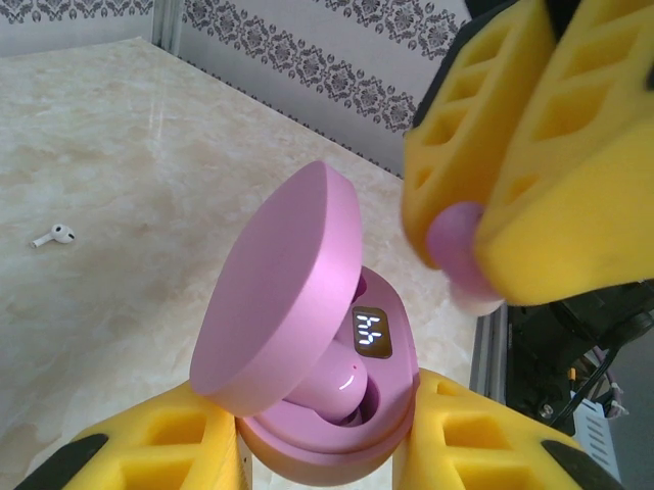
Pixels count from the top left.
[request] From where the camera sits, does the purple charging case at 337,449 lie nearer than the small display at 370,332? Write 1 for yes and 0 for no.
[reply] 1
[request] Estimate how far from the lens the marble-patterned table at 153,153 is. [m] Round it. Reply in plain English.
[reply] The z-distance from the camera to the marble-patterned table at 153,153 is 0.50 m.
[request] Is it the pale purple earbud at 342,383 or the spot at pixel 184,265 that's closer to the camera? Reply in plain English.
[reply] The pale purple earbud at 342,383 and the spot at pixel 184,265 differ in depth, and the closer of them is the pale purple earbud at 342,383.
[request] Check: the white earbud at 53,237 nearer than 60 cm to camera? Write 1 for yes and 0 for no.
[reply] 1
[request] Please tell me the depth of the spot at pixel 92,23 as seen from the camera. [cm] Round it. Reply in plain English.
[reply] Along the camera's viewing axis, the spot at pixel 92,23 is 64 cm out.
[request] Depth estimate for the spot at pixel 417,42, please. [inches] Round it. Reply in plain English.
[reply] The spot at pixel 417,42 sits 25 in from the camera.
